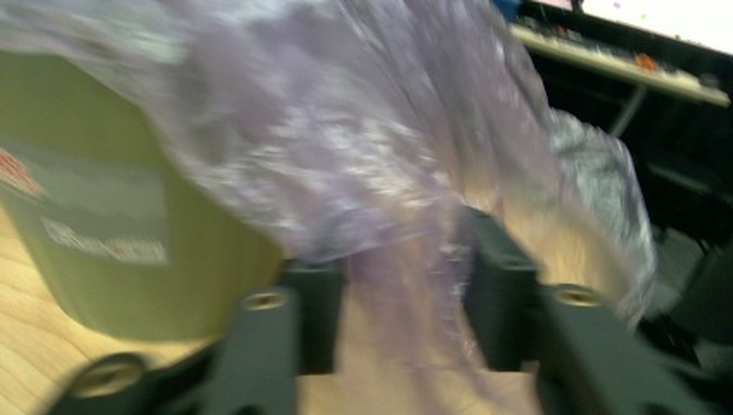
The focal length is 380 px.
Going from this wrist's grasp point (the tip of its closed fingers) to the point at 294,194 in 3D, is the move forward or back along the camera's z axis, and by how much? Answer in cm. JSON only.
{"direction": "back", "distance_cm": 1.9}

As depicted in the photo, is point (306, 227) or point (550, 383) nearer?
point (550, 383)

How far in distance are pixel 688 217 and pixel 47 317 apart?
1.962 metres

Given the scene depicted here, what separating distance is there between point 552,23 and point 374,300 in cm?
184.9

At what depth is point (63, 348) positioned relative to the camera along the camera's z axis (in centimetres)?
19.4

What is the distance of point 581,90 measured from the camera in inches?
67.55

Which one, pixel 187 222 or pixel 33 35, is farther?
pixel 187 222

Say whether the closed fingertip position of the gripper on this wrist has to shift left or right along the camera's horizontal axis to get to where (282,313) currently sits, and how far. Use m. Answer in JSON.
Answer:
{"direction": "left", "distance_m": 0.023}

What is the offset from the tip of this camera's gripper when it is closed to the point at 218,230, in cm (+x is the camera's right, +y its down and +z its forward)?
(-7.3, 0.4, 5.2)

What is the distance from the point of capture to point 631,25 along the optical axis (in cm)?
147.1

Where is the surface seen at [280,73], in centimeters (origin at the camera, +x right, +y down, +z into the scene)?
(-2.2, -3.4, 9.6)

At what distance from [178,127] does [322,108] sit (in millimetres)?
36

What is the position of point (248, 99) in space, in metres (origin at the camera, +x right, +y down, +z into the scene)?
(-0.029, -0.027, 0.094)

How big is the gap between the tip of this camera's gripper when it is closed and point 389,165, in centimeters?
2.3

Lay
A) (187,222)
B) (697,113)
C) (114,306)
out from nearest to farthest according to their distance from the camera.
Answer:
1. (187,222)
2. (114,306)
3. (697,113)

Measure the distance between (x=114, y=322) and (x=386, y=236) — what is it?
0.580 ft

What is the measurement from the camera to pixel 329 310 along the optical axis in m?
0.078

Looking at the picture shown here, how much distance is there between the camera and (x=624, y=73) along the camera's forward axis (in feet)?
4.017

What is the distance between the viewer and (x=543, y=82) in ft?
5.824

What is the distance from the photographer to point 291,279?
77 millimetres

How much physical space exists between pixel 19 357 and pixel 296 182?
0.647 ft

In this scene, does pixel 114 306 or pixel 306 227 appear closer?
pixel 306 227

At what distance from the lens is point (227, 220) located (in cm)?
16.2

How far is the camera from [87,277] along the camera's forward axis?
172 mm

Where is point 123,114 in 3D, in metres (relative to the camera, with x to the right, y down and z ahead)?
(-0.078, -0.030, 0.121)

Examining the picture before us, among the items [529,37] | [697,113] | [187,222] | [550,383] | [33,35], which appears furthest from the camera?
[697,113]

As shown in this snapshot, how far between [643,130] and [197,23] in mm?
2139
